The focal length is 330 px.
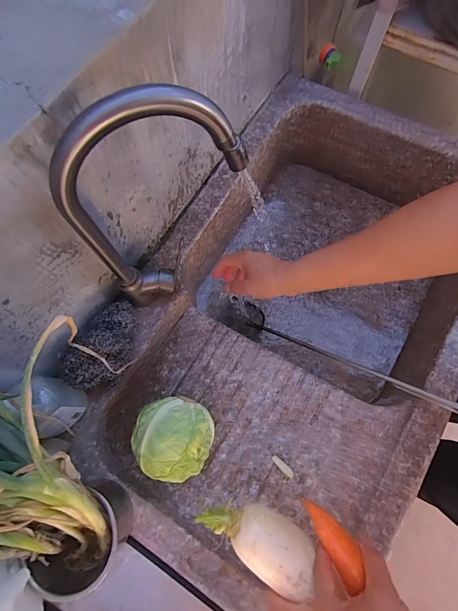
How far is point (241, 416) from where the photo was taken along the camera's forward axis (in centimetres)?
52.8

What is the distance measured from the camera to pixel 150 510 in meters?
0.458

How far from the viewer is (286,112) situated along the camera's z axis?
0.659m

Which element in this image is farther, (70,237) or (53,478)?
(70,237)

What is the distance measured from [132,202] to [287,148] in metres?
0.460

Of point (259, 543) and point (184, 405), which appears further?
point (184, 405)

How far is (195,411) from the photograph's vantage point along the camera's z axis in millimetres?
463

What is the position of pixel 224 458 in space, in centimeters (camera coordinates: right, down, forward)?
(-0.8, 23.8, 51.0)

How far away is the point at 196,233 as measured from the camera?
586 mm

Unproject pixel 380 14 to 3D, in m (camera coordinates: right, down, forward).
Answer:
(0.252, -0.483, 0.544)

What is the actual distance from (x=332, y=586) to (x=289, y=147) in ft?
2.534

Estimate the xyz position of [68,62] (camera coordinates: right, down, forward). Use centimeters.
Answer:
(-14.3, -21.6, 29.1)

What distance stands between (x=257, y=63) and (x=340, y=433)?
62.8cm

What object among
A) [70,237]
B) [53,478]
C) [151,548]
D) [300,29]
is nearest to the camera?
[53,478]

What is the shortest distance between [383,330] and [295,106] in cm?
49.2

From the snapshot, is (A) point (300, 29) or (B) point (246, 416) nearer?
(B) point (246, 416)

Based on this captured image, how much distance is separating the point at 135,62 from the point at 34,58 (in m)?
0.093

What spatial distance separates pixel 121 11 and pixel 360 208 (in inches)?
24.65

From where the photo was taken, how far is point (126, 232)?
48.0 centimetres

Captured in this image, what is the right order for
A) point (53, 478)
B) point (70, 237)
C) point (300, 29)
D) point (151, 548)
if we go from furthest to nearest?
point (300, 29)
point (151, 548)
point (70, 237)
point (53, 478)

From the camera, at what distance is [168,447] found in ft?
1.405

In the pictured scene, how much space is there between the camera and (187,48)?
1.280ft

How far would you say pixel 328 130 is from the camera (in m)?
0.696
